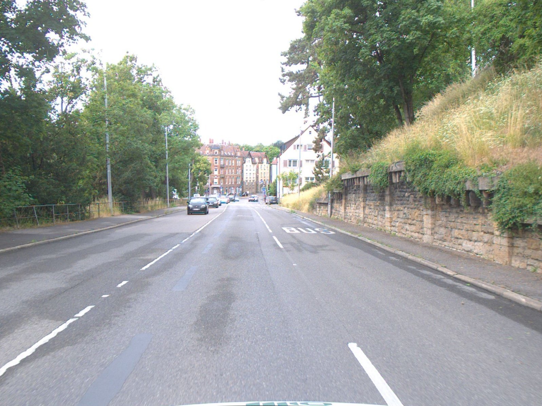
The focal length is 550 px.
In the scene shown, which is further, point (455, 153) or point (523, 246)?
point (455, 153)

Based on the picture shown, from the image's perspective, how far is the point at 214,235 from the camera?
814 inches

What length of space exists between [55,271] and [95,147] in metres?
20.6

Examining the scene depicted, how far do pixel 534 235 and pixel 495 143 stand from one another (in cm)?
407

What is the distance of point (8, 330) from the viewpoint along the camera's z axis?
6.22 m

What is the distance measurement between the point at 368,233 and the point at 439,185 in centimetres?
648

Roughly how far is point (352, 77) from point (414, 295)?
23347 millimetres

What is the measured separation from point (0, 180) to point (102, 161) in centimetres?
1004

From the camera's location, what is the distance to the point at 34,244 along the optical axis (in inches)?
665

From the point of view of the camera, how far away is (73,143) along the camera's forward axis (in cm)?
2846

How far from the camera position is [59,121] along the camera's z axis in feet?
88.3

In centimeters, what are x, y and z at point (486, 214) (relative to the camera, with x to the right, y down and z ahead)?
(538, 28, 1377)

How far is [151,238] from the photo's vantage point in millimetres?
19613

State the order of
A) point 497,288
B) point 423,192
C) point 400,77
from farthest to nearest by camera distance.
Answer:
point 400,77
point 423,192
point 497,288

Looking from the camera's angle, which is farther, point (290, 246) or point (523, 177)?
point (290, 246)

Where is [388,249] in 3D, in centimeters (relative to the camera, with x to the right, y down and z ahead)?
(355, 136, 1669)

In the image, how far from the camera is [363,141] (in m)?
37.5

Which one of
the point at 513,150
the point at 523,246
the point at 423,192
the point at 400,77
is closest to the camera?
the point at 523,246

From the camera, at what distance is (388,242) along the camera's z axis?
1797cm

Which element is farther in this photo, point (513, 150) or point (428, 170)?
point (428, 170)

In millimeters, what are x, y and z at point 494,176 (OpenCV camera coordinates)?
(5112, -569, 12599)

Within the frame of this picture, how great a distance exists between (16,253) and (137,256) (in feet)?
11.8

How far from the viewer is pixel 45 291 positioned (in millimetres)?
8658
